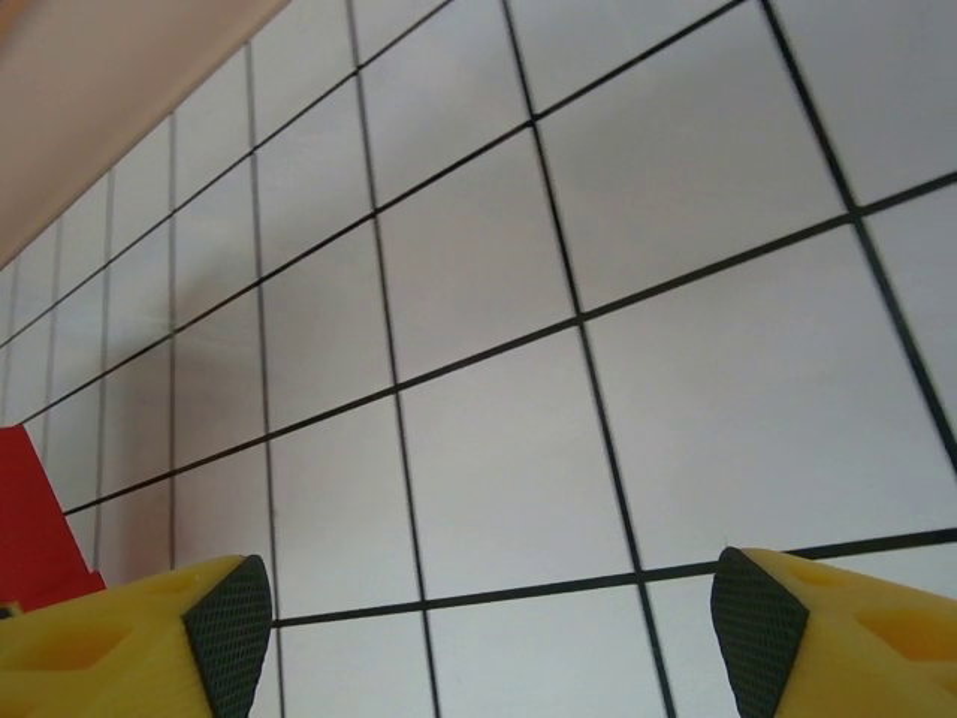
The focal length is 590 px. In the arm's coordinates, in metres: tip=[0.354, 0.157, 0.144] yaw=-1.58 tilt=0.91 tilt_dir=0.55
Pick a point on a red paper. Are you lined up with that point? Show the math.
Red paper: at (30, 518)
Spot straight below the gripper: (712, 551)
Gap right in the picture ~ -0.350 m
Gap up in the picture ~ 0.017 m
Picture right, in the arm's axes = (cos(yaw), sin(yaw)) = (cos(-1.58), sin(-1.58)) = (-0.009, -1.000)
Picture up, in the arm's axes = (-sin(yaw), cos(yaw)) = (1.000, -0.009)
Move = gap right * picture right + gap up * picture up = -0.350 * (-0.009, -1.000) + 0.017 * (1.000, -0.009) = (0.020, 0.350) m
Target = tip + move = (0.354, 0.157) + (0.020, 0.350) = (0.374, 0.507) m
Distance to move = sqrt(0.020**2 + 0.350**2) = 0.351 m
Lined up (within 0.02 m)? 0.351 >= 0.02, so no
